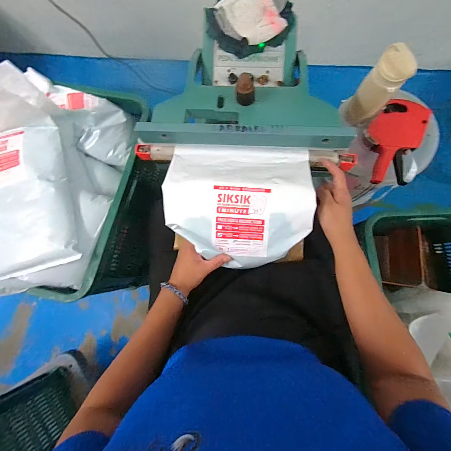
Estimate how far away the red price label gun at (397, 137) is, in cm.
62.0
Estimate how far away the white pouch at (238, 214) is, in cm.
44.6
